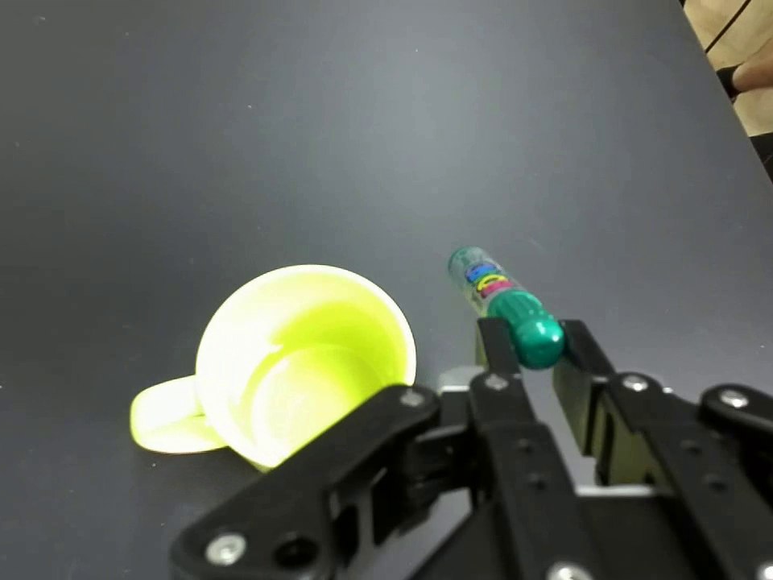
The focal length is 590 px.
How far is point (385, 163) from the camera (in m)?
0.396
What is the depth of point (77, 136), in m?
0.382
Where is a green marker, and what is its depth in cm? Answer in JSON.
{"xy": [502, 300], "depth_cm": 17.6}
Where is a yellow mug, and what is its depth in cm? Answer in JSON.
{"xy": [305, 343], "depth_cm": 32.2}
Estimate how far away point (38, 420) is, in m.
0.307
